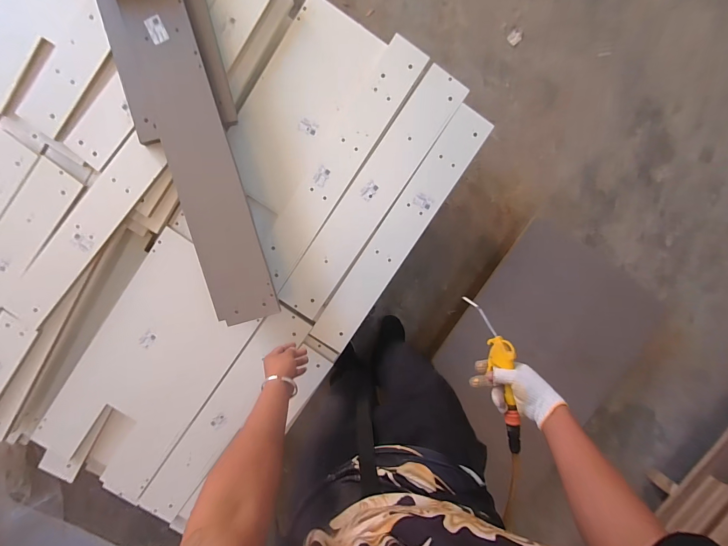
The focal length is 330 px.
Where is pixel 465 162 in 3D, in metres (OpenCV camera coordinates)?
(0.296, -0.324, 0.980)

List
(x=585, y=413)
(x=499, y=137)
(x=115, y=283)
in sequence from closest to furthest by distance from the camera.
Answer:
(x=115, y=283), (x=499, y=137), (x=585, y=413)

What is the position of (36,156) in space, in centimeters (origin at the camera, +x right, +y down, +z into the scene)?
(-89.1, -31.8, 91.0)

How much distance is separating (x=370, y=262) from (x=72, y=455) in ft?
3.652

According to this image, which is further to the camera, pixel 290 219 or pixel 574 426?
pixel 290 219

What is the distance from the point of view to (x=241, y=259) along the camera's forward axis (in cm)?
90.0

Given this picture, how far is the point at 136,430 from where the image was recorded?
3.374 ft

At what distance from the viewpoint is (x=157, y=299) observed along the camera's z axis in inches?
39.39

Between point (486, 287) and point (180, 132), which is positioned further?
point (486, 287)

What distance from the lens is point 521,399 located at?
606 millimetres

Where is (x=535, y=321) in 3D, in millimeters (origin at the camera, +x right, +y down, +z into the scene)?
(677, 192, 1318)

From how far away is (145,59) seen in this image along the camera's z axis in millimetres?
825

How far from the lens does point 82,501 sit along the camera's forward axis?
134.9 centimetres

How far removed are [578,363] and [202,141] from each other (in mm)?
1572

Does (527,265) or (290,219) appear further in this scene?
(527,265)

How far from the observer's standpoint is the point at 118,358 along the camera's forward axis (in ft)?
3.321

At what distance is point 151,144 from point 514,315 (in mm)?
1337

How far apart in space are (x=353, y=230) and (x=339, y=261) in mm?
103

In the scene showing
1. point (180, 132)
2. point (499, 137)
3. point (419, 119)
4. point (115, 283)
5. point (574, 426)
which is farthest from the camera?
point (499, 137)

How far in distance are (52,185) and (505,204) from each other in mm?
1442

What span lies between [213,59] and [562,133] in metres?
1.165

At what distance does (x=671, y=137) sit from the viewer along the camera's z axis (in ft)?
4.045

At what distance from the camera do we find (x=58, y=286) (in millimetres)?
953
